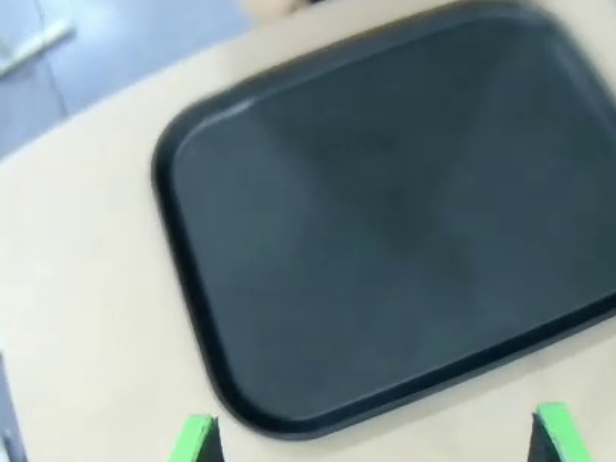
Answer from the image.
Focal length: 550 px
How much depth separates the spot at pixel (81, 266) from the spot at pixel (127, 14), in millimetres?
1262 mm.

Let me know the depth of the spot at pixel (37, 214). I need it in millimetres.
442 mm.

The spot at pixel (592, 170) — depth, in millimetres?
357 mm.

